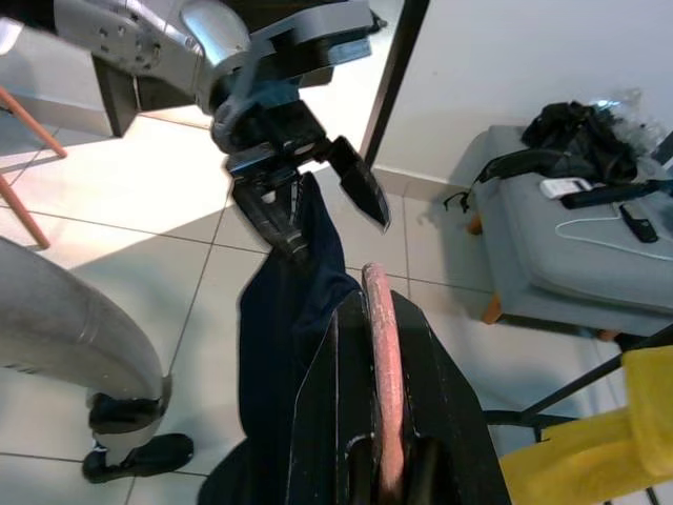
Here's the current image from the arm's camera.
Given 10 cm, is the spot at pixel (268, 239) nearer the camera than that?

no

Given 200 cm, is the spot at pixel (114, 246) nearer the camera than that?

yes

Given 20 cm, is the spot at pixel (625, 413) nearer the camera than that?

no

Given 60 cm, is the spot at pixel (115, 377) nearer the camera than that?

yes

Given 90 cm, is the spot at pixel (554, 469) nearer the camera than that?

yes

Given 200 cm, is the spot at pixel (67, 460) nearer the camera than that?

yes

